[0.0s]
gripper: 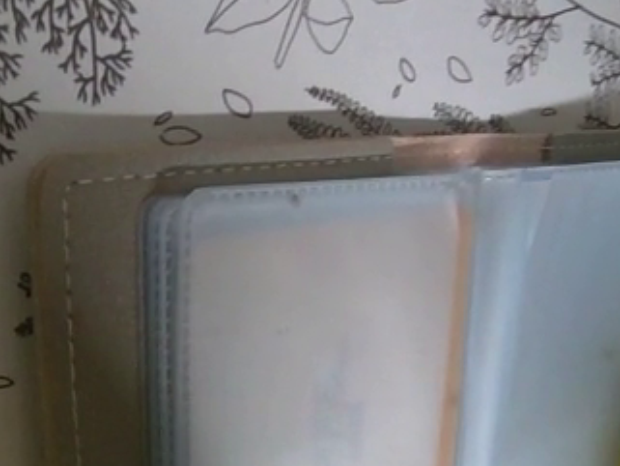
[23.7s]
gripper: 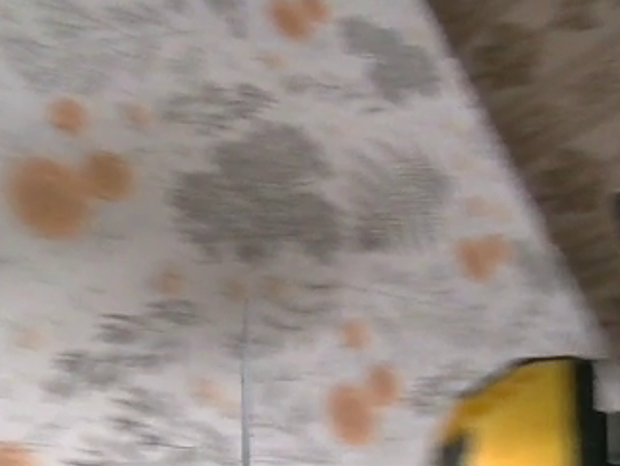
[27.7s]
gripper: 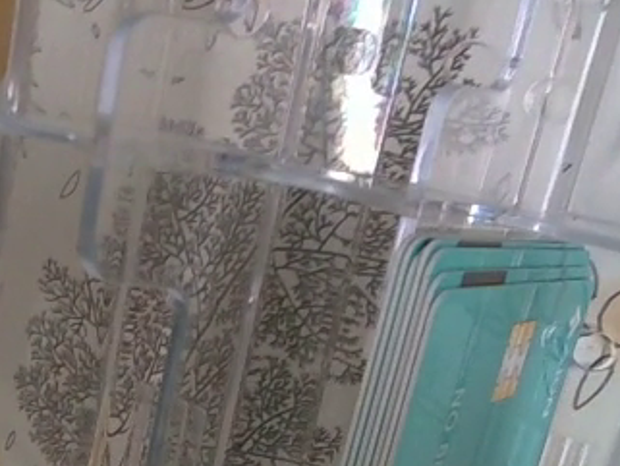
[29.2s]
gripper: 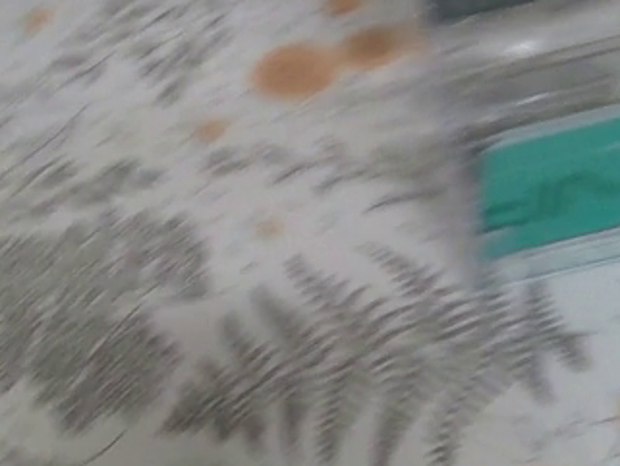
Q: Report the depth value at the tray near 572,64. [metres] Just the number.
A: 0.366
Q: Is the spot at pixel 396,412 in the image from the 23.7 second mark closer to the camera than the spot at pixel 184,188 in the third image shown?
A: Nope
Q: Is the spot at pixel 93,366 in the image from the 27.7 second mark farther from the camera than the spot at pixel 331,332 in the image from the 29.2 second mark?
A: Nope
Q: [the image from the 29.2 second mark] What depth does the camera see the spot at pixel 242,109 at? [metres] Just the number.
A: 0.369
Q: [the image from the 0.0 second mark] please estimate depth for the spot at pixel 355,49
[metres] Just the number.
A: 0.120
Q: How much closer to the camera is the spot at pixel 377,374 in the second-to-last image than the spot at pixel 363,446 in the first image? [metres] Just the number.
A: 0.039
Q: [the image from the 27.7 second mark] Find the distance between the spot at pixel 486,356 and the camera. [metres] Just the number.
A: 0.094
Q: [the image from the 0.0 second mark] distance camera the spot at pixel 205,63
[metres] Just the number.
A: 0.102
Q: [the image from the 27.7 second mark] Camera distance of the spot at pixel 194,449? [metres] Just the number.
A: 0.156
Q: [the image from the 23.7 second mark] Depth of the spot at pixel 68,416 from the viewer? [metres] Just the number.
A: 0.333
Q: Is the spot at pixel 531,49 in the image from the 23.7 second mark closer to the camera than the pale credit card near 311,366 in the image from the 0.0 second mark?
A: Nope
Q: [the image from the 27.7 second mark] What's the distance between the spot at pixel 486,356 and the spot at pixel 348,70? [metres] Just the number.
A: 0.065
